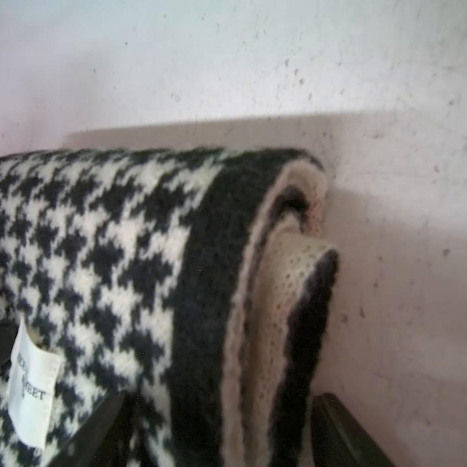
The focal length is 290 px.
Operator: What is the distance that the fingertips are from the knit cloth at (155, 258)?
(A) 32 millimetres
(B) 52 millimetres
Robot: (B)
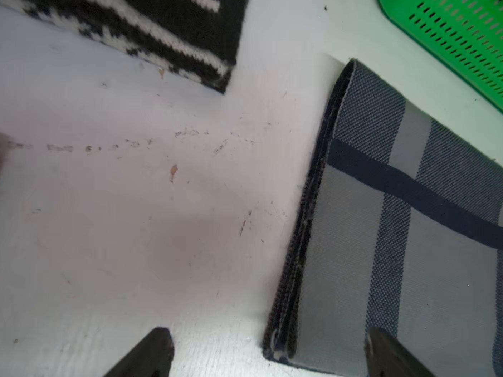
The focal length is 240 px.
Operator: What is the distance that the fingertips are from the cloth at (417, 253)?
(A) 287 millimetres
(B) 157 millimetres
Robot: (B)
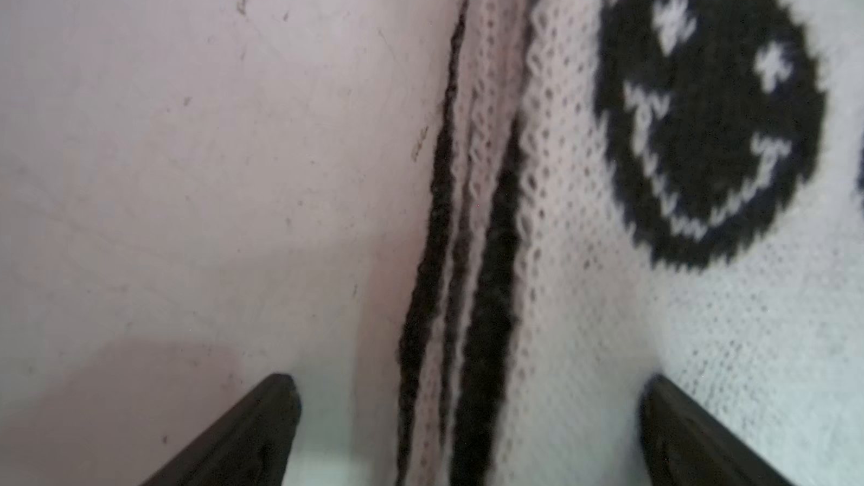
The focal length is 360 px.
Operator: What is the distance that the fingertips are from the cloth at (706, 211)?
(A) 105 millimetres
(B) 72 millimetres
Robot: (B)
